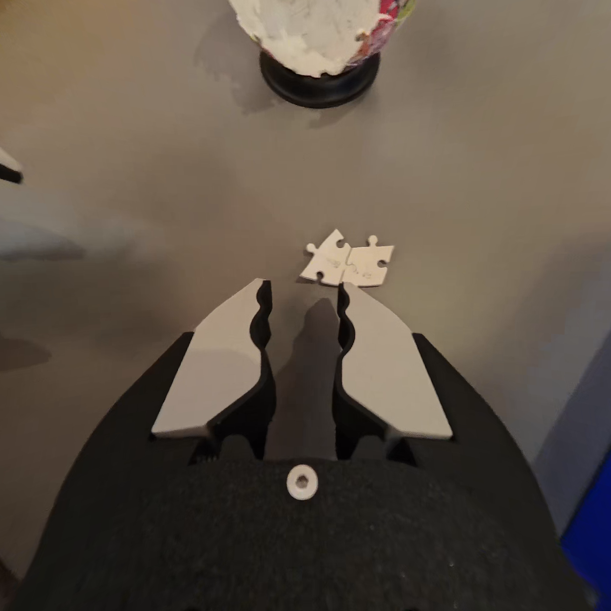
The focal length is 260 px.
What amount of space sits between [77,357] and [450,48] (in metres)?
0.345

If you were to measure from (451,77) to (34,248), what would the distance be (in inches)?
12.71

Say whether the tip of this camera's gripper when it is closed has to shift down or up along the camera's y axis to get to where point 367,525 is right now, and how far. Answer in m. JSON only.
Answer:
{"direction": "down", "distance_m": 0.048}

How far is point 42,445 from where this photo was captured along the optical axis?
15.2 cm

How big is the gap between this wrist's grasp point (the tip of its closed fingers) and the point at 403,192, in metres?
0.102

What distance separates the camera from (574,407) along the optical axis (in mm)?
150

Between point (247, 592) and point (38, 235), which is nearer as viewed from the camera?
point (247, 592)

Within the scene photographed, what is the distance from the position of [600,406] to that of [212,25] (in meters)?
0.380

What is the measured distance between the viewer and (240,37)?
203 mm

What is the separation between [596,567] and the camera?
0.118 meters

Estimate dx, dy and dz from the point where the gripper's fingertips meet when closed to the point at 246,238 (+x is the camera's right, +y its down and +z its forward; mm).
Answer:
(-40, -35, 30)

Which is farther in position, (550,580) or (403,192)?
(403,192)

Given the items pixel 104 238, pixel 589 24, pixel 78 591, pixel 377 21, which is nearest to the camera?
pixel 78 591

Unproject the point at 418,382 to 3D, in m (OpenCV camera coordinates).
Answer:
(0.033, 0.022, 0.074)

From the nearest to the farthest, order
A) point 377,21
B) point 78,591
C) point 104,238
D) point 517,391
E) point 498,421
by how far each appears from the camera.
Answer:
point 78,591 < point 498,421 < point 377,21 < point 517,391 < point 104,238

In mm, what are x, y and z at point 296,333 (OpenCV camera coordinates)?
(-6, 17, 161)

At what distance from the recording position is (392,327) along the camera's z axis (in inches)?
3.72

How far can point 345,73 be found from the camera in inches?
7.10

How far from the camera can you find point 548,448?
0.479 feet

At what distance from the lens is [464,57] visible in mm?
196

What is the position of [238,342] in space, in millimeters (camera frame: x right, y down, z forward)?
(-22, 13, 86)

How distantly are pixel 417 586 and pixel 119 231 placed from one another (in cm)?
22.0

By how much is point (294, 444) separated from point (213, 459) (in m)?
0.095

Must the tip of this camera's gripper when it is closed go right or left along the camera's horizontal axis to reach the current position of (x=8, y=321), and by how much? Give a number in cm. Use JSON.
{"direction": "left", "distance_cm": 19.2}

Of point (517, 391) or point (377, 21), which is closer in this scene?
point (377, 21)

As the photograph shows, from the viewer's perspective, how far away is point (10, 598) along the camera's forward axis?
140 millimetres

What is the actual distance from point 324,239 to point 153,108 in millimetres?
165
